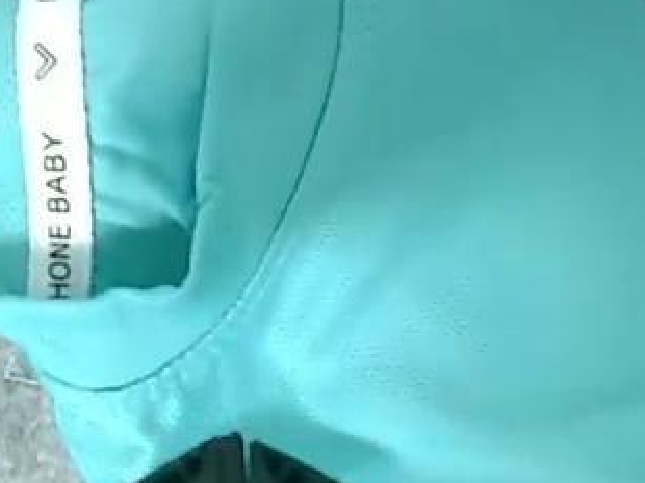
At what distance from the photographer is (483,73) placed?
0.147 metres

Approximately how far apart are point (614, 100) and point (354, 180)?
4.3cm

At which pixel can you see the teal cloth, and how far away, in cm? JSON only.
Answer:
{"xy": [575, 261], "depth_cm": 15.7}

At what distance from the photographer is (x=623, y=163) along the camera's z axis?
0.503 feet

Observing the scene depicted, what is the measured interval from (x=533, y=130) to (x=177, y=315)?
6.4cm

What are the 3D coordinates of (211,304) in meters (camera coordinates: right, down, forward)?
(-0.018, 0.010, 0.149)

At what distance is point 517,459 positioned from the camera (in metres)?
0.164

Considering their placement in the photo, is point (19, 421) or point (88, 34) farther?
point (19, 421)

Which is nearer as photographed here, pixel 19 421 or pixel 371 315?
pixel 371 315

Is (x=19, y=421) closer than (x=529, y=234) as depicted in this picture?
No

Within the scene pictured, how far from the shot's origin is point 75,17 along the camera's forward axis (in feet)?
0.472

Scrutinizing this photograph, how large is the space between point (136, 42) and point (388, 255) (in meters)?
0.052

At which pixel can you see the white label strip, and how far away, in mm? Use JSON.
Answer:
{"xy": [55, 136], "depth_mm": 144}

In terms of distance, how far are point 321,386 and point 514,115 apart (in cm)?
5.5

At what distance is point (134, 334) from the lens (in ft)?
0.484

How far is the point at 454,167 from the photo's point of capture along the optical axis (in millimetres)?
151

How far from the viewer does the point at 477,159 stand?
0.496ft

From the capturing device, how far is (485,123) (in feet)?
0.491

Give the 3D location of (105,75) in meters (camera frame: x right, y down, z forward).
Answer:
(-0.033, -0.025, 0.144)
